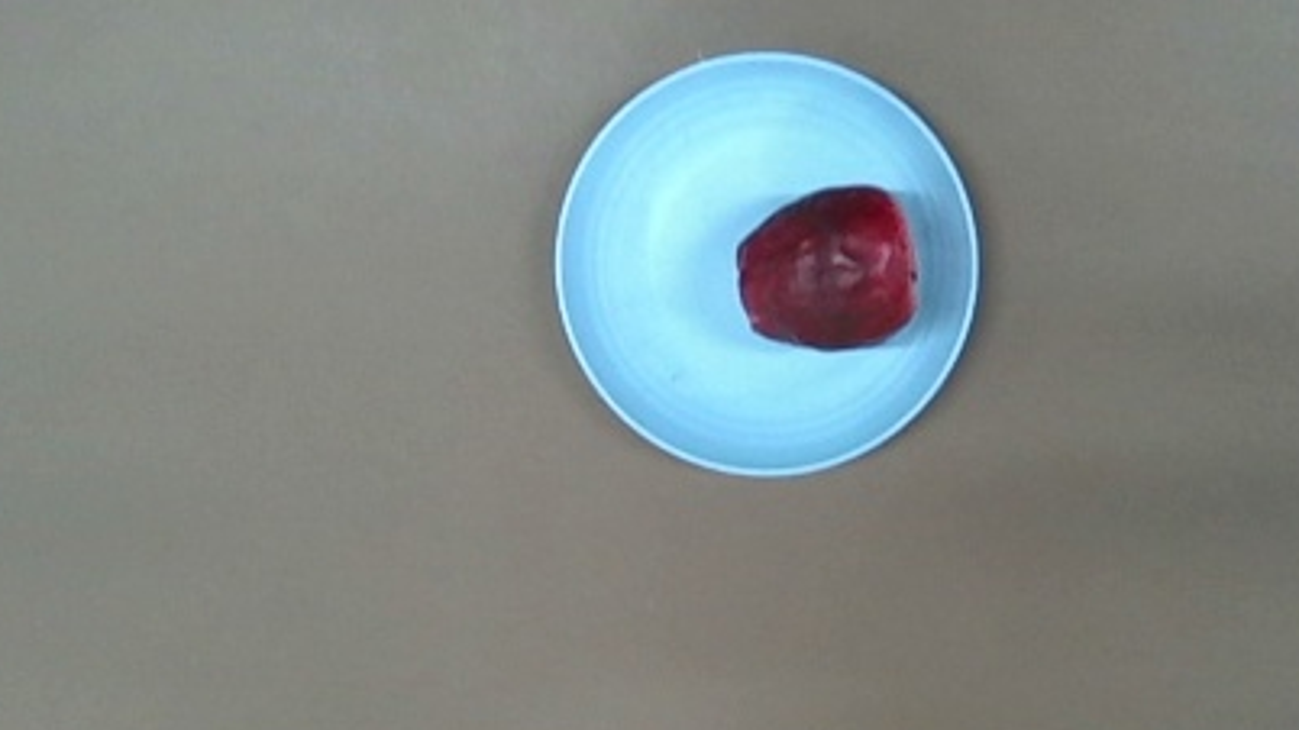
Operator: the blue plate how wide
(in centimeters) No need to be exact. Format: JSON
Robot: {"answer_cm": 20}
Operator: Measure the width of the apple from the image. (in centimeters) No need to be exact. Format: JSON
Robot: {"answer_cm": 8}
